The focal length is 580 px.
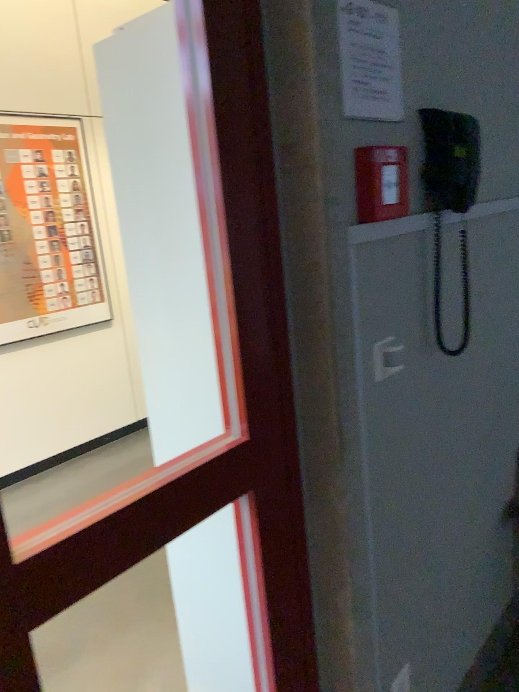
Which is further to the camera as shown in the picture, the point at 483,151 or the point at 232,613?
the point at 232,613

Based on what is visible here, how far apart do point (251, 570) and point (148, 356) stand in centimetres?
67

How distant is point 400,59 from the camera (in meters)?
1.23

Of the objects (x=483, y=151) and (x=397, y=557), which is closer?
(x=397, y=557)

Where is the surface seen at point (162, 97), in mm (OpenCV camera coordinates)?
(-209, -525, 1253)

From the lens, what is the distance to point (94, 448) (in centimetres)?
384

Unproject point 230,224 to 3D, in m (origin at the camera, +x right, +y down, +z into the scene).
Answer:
(-0.04, -0.18, 0.91)

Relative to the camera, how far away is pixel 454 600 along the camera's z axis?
5.45ft

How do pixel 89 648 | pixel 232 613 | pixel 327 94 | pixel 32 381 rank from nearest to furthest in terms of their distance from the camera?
pixel 327 94, pixel 232 613, pixel 89 648, pixel 32 381

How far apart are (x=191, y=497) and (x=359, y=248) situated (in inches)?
21.4

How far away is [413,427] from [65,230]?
2.89 metres

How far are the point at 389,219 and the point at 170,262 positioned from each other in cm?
56

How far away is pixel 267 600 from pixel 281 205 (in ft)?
2.31

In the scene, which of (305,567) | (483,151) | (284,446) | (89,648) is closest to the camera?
(284,446)

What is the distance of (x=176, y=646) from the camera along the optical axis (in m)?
2.00

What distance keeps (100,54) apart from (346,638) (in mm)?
1484

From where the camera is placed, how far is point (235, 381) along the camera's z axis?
0.96 meters

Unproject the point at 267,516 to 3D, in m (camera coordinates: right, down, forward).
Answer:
(0.02, 0.32, 1.02)

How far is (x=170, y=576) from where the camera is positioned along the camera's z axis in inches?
68.9

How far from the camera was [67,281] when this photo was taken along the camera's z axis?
3641mm

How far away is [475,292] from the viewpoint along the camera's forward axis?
56.9 inches

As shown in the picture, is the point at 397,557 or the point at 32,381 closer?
the point at 397,557

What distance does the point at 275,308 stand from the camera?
98 centimetres
